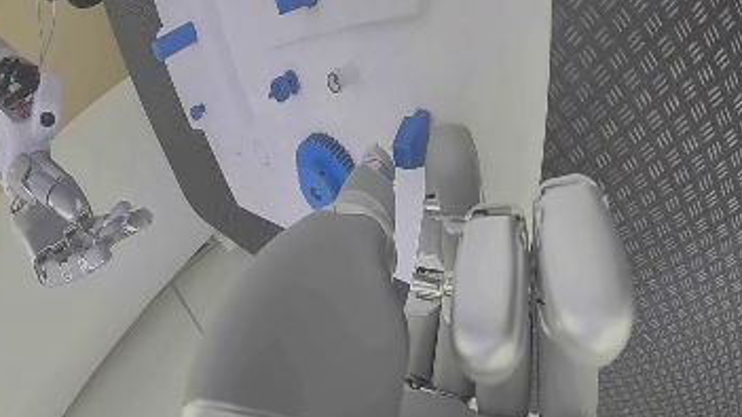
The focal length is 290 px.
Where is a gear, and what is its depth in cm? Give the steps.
Location: (324, 166)
Endpoints: (305, 193), (336, 140)
Apparent size = √((336 - 305)² + (193 - 140)²) = 61 px
True size ≈ 4.4 cm
Depth = focal length × true size / apparent size = 290 × 4.4 / 61 = 20.9 cm
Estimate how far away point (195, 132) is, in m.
0.37
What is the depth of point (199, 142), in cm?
37.8
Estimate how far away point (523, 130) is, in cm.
11.5
